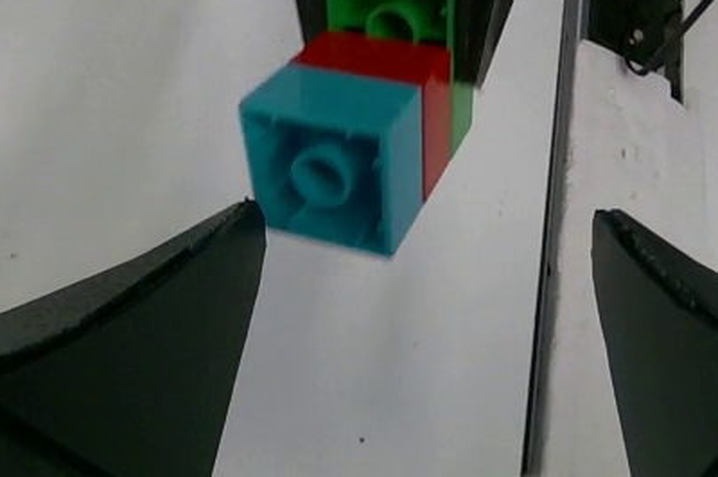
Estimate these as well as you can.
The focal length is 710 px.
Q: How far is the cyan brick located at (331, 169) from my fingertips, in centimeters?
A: About 2.4 cm straight-line.
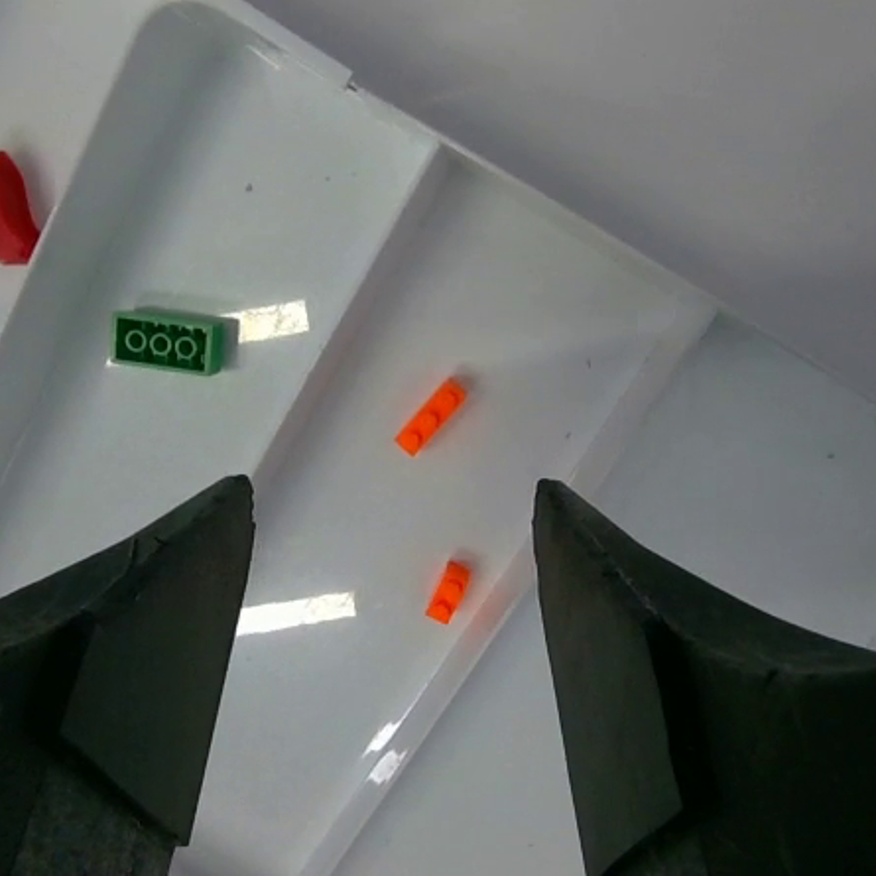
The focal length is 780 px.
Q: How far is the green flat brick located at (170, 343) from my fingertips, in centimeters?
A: About 11.3 cm straight-line.
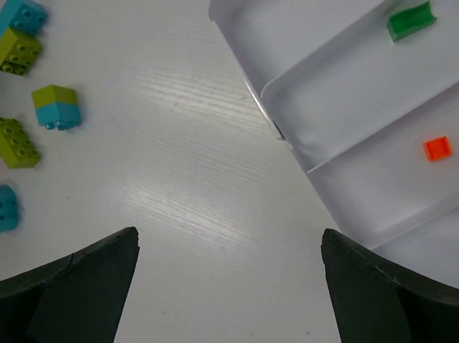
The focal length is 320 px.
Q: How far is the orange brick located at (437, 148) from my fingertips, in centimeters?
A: About 20.7 cm straight-line.
